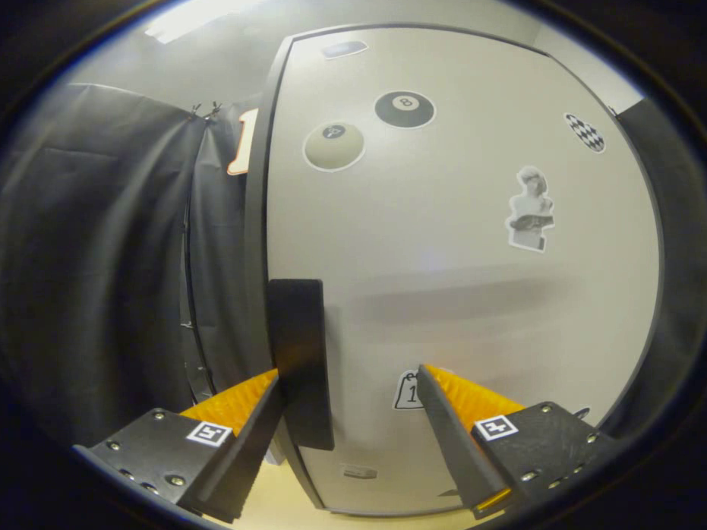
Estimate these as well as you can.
How far from the point at (x=412, y=304) is the point at (x=494, y=246), in millimeters?

64

distance camera the point at (x=412, y=304)
(in millimeters)

138

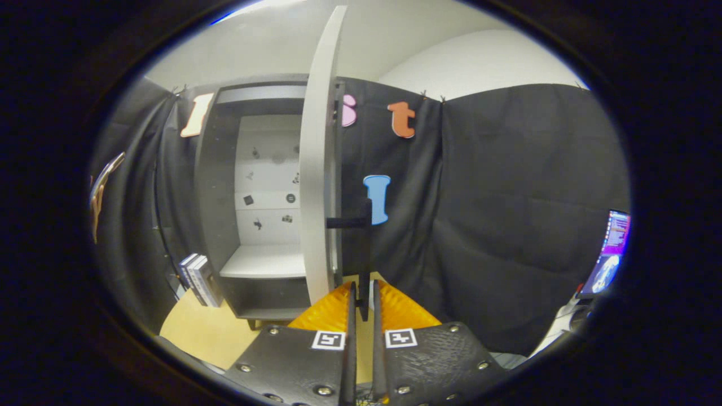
How far from the white shelf at (x=262, y=262) is the dark grey cabinet at (x=217, y=186), in millimeters?

322

distance camera the point at (x=453, y=230)
(in millimeters)

1138

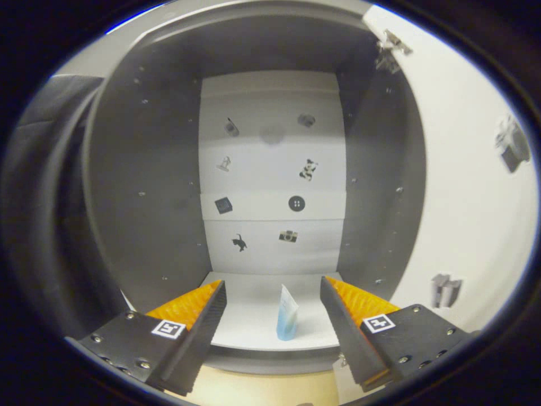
How far from the cabinet at (x=156, y=186) is the point at (x=381, y=285), in millimeters?

408

distance camera the cabinet at (x=156, y=186)
(in millimeters)

266

